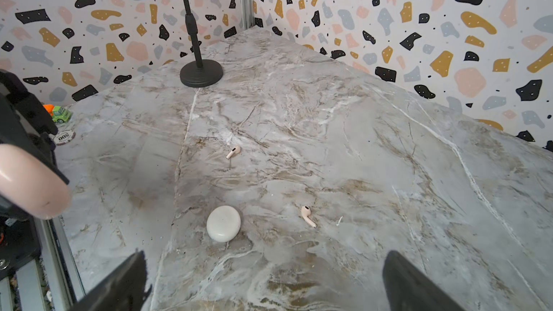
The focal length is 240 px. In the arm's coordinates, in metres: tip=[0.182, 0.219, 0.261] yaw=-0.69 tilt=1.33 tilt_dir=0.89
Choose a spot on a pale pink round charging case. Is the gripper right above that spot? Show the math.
Pale pink round charging case: at (22, 178)
Where the gripper would land: below the image
Error right in the image ≈ -0.128 m
Error up in the image ≈ 0.043 m
Image right, in the arm's axes = (cos(yaw), sin(yaw)) = (cos(-0.69), sin(-0.69)) = (0.771, -0.637)
Image up, in the arm's axes = (-sin(yaw), cos(yaw)) = (0.637, 0.771)
Move = error right · image right + error up · image up = -0.128 · (0.771, -0.637) + 0.043 · (0.637, 0.771) = (-0.071, 0.115) m
Goal = tip + move = (0.182, 0.219) + (-0.071, 0.115) = (0.111, 0.334) m
Length of the move = √((-0.071)² + 0.115²) = 0.135 m
Lined up (within 0.02 m)? 0.135 ≥ 0.02, so no
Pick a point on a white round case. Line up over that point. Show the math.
White round case: at (223, 223)
Where the gripper would land: below the image
Error right in the image ≈ -0.064 m
Error up in the image ≈ 0.142 m
Image right, in the arm's axes = (cos(yaw), sin(yaw)) = (cos(-0.69), sin(-0.69)) = (0.771, -0.637)
Image up, in the arm's axes = (-sin(yaw), cos(yaw)) = (0.637, 0.771)
Move = error right · image right + error up · image up = -0.064 · (0.771, -0.637) + 0.142 · (0.637, 0.771) = (0.041, 0.150) m
Goal = tip + move = (0.182, 0.219) + (0.041, 0.150) = (0.223, 0.369) m
Length of the move = √(0.041² + 0.150²) = 0.156 m
Lined up to begin with (within 0.02 m)? 0.156 ≥ 0.02, so no
